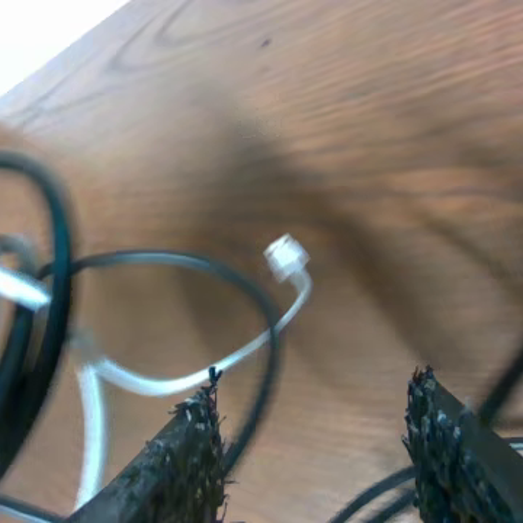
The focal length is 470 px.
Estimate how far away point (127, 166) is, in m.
0.429
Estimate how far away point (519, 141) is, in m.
0.213
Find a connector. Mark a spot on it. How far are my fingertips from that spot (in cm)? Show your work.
Where the fingertips would meet: pixel (296, 432), depth: about 9.5 cm
Connector: pixel (288, 256), depth: about 27.5 cm
Forward = object depth - fingertip depth = 27.5 - 9.5 = 18.0 cm
Right of the fingertips: about -0.5 cm
Down from the fingertips: about -3.7 cm
Total distance = sqrt(forward^2 + right^2 + down^2) = sqrt(18.0^2 + (-0.5)^2 + (-3.7)^2) = 18.4 cm
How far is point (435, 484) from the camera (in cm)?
8.4
